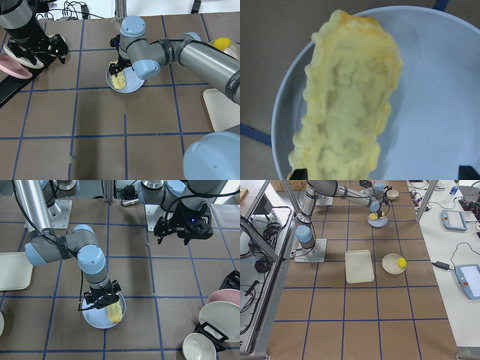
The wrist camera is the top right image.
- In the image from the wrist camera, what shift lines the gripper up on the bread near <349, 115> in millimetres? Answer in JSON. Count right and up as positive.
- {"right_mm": -21, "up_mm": 34}
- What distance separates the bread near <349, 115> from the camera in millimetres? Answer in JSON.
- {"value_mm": 168}
